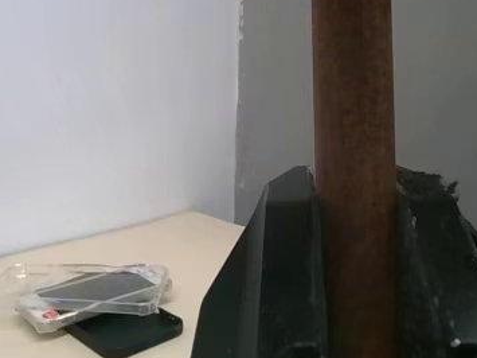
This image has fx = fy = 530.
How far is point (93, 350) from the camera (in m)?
0.413
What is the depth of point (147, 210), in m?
0.782
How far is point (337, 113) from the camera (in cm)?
7.9
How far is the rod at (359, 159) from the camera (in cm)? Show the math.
Physical size: about 1.2 cm
Opposite edges: (314, 160), (394, 159)
Size in pixels = sqrt((394 - 314)^2 + (160 - 159)^2) = 80 px
Depth = focal length * physical size / size in pixels = 530 * 1.2 / 80 = 8.0 cm
